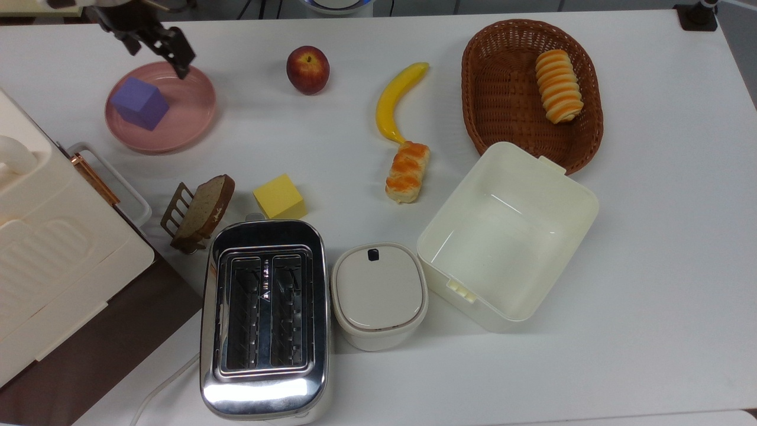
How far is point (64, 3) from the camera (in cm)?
63.3
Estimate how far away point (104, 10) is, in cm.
65.9
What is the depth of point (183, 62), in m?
0.75
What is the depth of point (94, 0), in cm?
63.3
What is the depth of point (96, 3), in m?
0.66
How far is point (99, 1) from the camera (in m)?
0.64
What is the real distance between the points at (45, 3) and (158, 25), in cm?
13.3
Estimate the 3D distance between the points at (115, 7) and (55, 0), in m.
0.06
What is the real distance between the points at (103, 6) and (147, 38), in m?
0.08
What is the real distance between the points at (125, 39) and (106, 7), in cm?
14.1
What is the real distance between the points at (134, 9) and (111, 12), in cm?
2.7
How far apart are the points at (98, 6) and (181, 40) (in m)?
0.11
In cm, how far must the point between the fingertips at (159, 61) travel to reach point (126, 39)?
5.4
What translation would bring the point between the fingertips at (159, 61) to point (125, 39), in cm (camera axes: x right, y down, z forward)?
-4.0, -2.5, -2.6
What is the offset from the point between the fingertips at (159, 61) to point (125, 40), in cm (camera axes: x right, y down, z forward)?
-4.1, -2.4, -2.8
